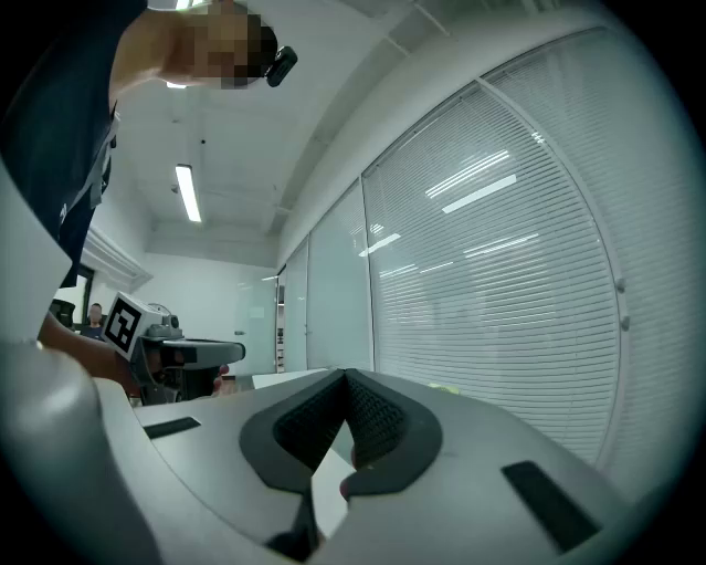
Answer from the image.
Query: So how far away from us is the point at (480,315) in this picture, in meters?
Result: about 0.441 m
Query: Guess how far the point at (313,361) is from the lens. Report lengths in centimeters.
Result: about 142.7 cm
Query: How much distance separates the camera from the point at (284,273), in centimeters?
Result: about 286.7 cm
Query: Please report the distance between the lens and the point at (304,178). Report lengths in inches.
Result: about 80.0 in
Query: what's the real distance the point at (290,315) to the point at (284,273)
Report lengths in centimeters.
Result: about 107.2 cm
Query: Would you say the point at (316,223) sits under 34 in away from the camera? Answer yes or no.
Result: no
